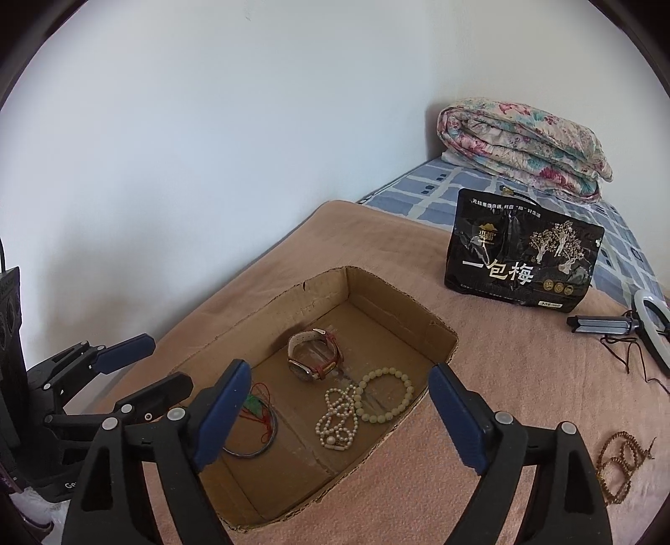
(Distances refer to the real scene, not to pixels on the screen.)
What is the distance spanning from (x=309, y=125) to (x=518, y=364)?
0.521m

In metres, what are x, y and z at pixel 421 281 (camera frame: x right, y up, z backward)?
(0.125, 0.014, -0.371)

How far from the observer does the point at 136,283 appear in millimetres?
281

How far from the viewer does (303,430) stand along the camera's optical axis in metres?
0.222

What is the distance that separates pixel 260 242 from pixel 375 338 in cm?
28.0

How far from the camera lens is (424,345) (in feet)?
0.879

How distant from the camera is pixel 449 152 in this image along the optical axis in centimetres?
84.7

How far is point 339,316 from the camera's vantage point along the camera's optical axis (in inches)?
12.71

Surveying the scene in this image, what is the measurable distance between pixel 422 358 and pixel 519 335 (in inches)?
5.85

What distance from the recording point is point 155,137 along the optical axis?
223 mm

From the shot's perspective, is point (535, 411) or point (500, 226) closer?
point (535, 411)

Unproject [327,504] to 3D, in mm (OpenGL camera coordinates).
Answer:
(-9, -188, -171)

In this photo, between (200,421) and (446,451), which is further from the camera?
(446,451)

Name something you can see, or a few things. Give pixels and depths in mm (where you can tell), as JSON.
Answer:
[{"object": "brown bead strand", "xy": [620, 470]}, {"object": "cardboard box", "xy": [369, 289], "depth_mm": 303}]

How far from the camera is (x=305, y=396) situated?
0.251 meters

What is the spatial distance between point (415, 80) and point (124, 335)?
3.430 feet

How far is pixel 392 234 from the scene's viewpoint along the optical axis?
462 millimetres

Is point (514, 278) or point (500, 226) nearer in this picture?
point (500, 226)
